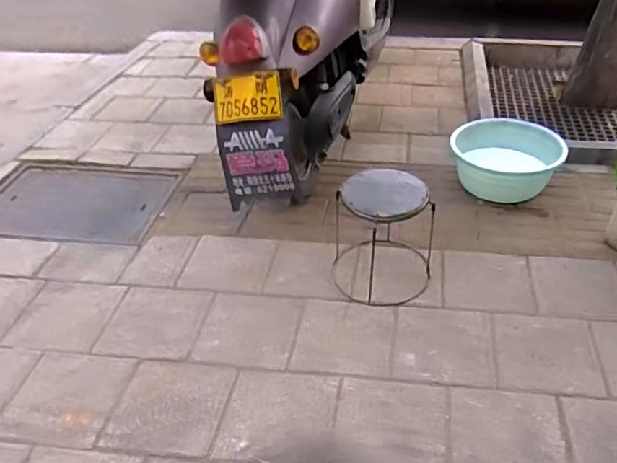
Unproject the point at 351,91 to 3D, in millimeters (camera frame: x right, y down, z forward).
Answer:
(151, -460, 1785)

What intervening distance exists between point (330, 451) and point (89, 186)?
4.473 ft

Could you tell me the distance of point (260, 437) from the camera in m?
1.081

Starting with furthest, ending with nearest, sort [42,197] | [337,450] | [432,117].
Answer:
[432,117]
[42,197]
[337,450]

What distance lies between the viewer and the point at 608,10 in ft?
6.585

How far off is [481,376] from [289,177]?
2.440ft

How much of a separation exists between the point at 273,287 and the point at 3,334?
0.690 meters

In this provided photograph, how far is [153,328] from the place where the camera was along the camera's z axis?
4.475ft

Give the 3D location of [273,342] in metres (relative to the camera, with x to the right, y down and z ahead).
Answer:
(-0.086, 0.281, 1.287)

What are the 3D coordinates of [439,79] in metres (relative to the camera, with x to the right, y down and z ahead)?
(0.600, -0.678, 2.388)

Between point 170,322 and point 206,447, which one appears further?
point 170,322

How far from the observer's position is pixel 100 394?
1.203m

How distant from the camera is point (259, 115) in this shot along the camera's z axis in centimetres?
143.7

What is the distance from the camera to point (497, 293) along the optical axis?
1371mm

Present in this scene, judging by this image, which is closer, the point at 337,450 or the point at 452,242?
the point at 337,450

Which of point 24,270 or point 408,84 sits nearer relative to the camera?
point 24,270

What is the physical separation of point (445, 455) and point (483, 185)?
95.2 centimetres

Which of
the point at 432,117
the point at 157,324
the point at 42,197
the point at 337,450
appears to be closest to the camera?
the point at 337,450

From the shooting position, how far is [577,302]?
4.333ft

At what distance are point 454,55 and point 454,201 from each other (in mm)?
1189

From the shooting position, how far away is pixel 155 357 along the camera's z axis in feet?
4.200

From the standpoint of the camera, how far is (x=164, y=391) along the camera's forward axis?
3.916 feet

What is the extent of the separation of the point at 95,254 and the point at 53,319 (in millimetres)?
264
